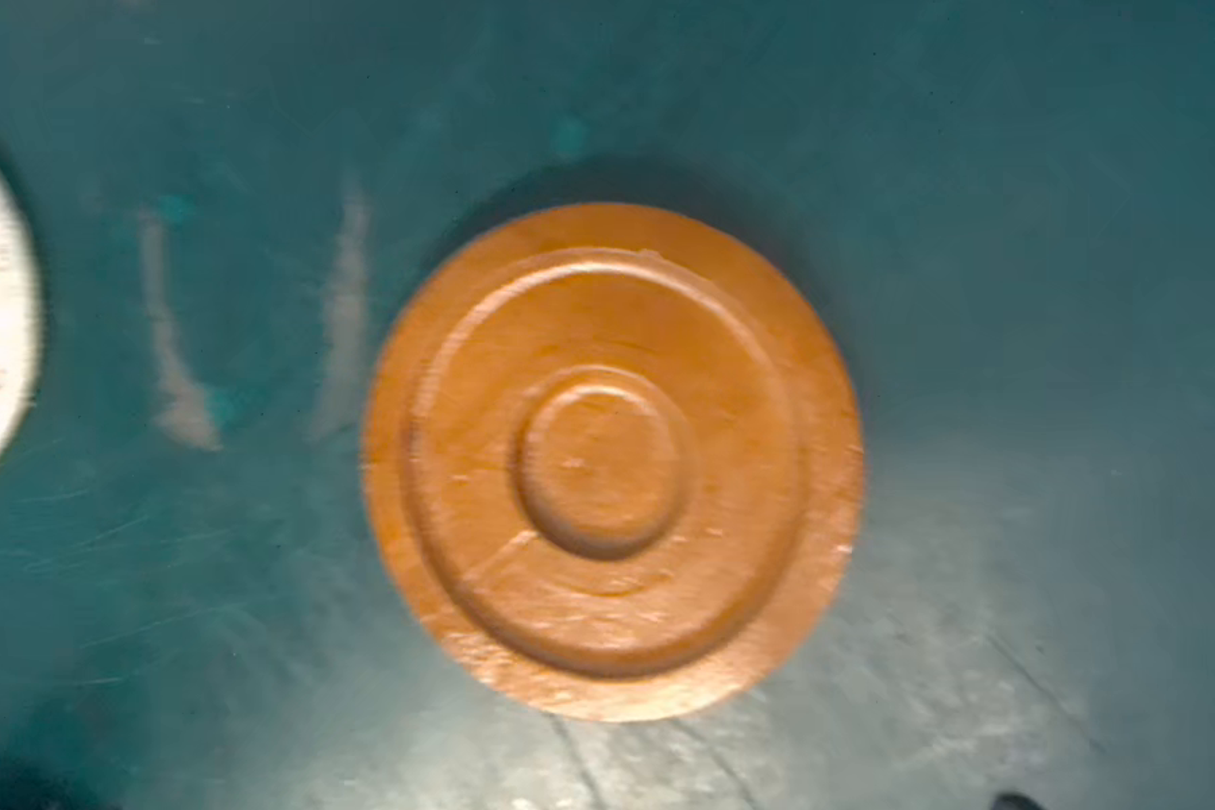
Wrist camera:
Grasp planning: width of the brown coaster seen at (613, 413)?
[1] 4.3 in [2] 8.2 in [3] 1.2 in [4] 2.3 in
1

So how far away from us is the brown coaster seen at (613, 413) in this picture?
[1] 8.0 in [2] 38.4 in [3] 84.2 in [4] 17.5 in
1

